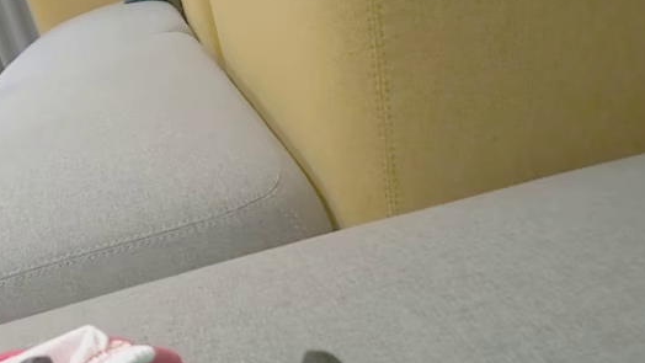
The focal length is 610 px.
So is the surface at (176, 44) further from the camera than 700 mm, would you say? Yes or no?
Yes.
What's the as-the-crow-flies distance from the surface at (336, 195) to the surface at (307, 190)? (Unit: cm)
Close to 3.0 cm.
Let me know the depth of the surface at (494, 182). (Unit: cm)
48.5 cm or so.
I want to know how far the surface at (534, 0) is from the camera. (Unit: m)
About 0.444 m from the camera.
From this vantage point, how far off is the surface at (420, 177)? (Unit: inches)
I'd estimate 19.2 in.
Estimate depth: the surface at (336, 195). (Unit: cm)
It's 56.5 cm away.
